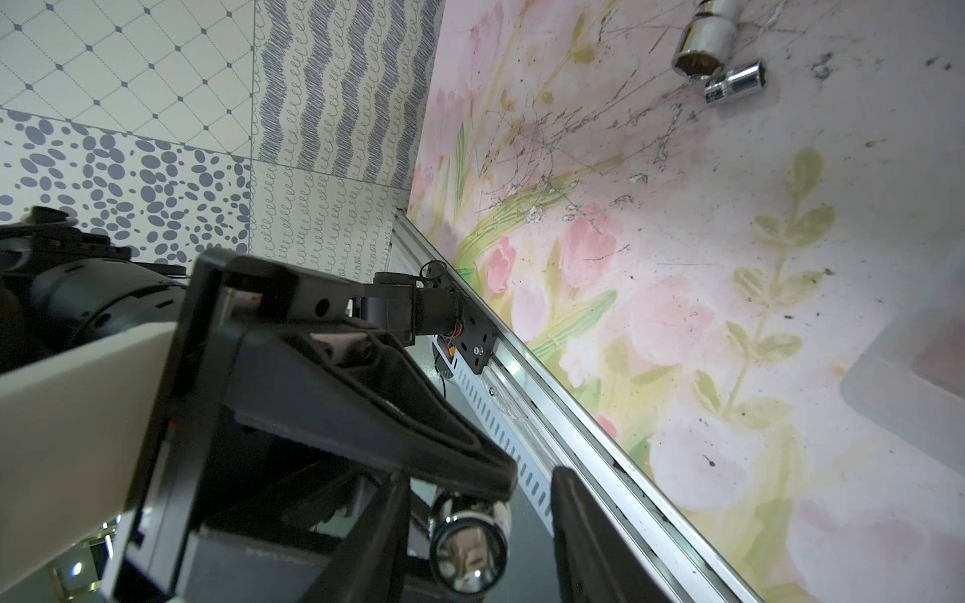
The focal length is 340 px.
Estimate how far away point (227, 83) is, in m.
0.49
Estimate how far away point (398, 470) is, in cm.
9.0
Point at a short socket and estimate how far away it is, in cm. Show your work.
Pixel: (705, 46)
Opposite edges: (684, 28), (733, 44)
Size in pixels = sqrt((733 - 684)**2 + (44 - 28)**2) = 52 px
True size ~ 3.1 cm
Depth = focal length * true size / size in pixels = 340 * 3.1 / 52 = 20.3 cm
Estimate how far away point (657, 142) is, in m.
0.26
